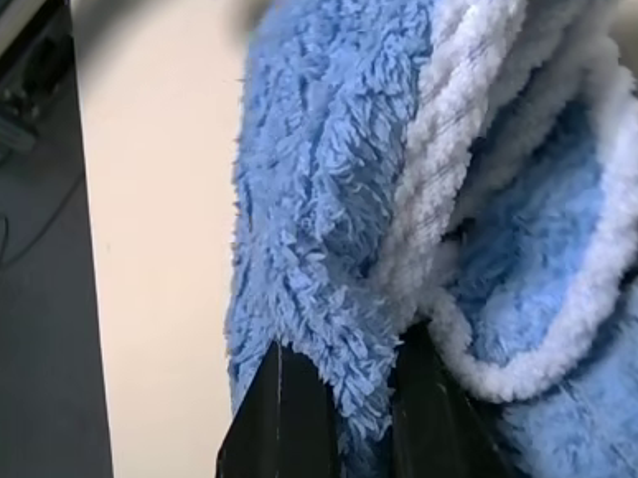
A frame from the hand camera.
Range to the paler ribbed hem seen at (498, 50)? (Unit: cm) roughly 10.1 cm
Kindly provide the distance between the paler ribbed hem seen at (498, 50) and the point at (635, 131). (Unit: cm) roughly 3.0 cm
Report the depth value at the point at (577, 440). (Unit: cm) roughly 10.3 cm
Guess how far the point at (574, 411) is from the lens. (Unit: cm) roughly 10.6 cm
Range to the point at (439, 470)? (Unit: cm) roughly 8.1 cm
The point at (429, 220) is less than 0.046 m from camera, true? no
